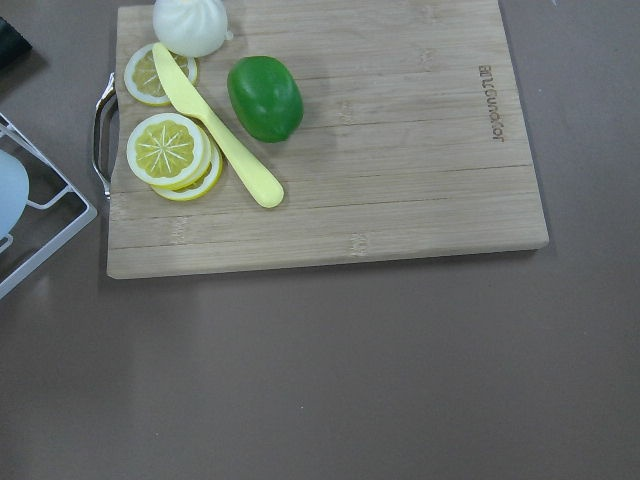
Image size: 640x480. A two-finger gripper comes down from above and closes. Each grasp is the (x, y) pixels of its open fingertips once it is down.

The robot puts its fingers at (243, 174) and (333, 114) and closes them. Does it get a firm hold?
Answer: No

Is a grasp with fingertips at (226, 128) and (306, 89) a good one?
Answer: Yes

